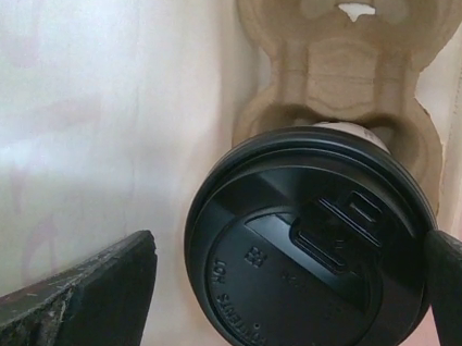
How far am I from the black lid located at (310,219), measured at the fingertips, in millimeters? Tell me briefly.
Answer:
The black lid located at (310,219) sits 9 mm from the gripper's fingertips.
